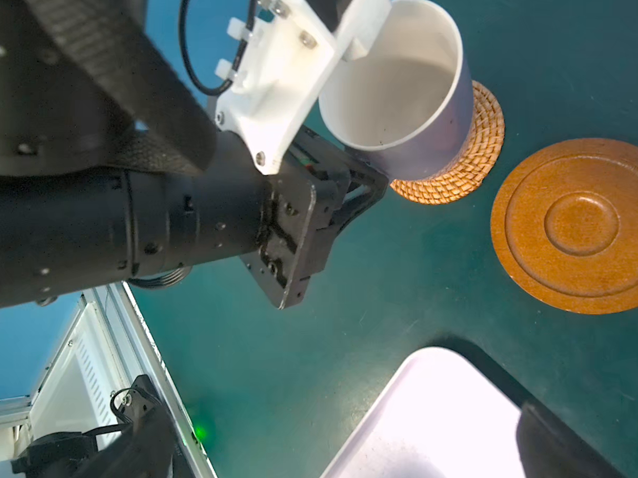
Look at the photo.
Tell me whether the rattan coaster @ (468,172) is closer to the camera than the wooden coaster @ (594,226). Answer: no
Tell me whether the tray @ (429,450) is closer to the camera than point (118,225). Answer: no
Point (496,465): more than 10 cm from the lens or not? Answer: yes
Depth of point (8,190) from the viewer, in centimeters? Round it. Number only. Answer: 10
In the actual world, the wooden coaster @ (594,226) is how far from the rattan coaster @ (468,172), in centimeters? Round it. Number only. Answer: 9
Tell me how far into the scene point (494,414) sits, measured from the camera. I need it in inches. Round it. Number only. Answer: 10
